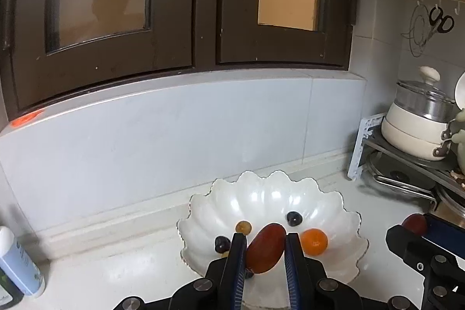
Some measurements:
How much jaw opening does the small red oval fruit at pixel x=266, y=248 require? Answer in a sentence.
The small red oval fruit at pixel x=266, y=248 measures 0.017 meters across.
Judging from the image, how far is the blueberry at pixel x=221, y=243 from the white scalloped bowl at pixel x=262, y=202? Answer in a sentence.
The direct distance between the blueberry at pixel x=221, y=243 and the white scalloped bowl at pixel x=262, y=202 works out to 0.129 meters.
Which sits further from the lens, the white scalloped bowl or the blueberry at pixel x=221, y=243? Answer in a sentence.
Between the blueberry at pixel x=221, y=243 and the white scalloped bowl, the more distant from the lens is the white scalloped bowl.
